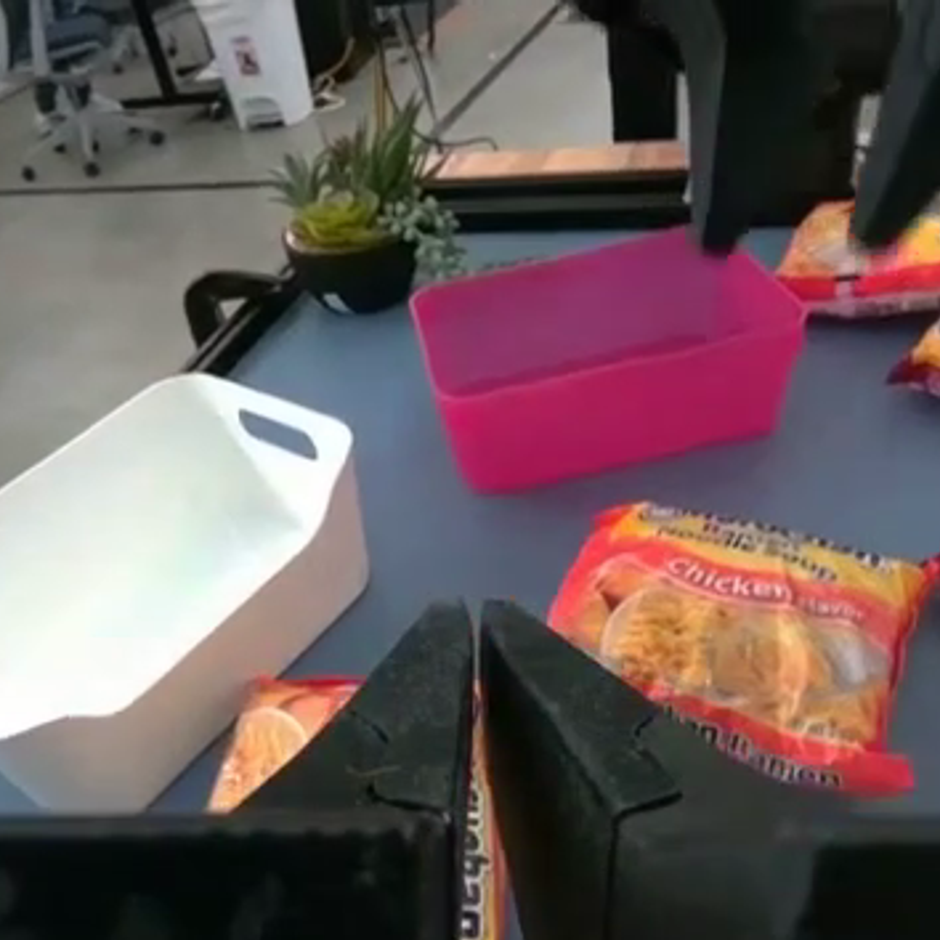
What is the depth gap between the gripper fingertips and the white bin near [136, 582], along the approach direction only? A rough figure will do.
30 cm
I need to line up with the orange packet near [290, 707]. How far sideways? A rough figure will do.
left 5 cm
remaining gripper advance to the orange packet near [290, 707]? A rough figure will do.
18 cm
